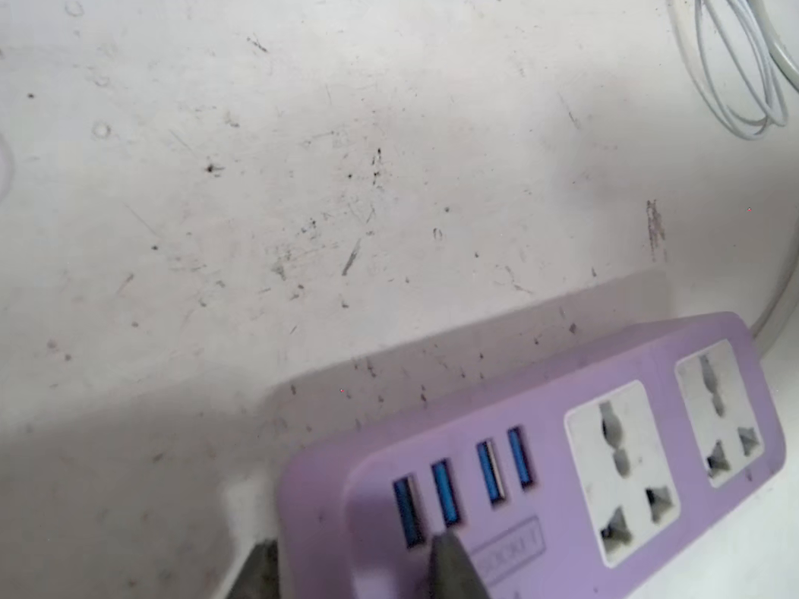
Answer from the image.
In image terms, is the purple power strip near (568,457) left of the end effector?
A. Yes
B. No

B. No

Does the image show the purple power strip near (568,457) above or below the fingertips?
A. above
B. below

A. above

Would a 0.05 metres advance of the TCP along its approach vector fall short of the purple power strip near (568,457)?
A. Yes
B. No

B. No

